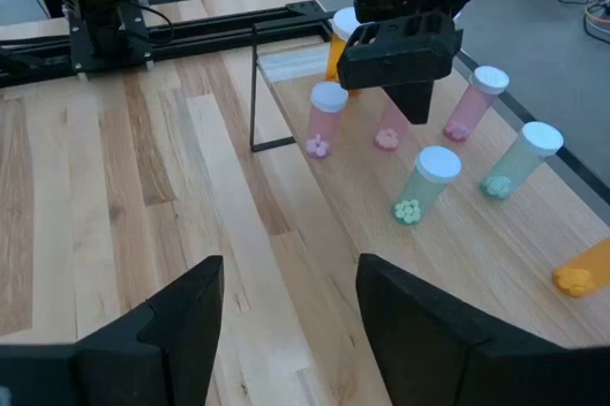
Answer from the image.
- check: width of the white-capped pink bottle seen at [488, 80] < 5.7cm? (Y/N)
- Y
- Report the point-to-point distance between the white-capped pink bottle seen at [488, 80] and the white cap seen at [437, 160]. Use centimeters.
- Approximately 10.5cm.
- Please check if the white cap seen at [437, 160]'s width goes beyond 7cm. (Y/N)
- N
- How far does the white-capped pink bottle seen at [488, 80] lie from the point of view of this shot? Use centimeters.
- I'd estimate 28.7cm.
- Find the depth of the white cap seen at [437, 160]. Use centimeters.
- Estimated at 23.9cm.
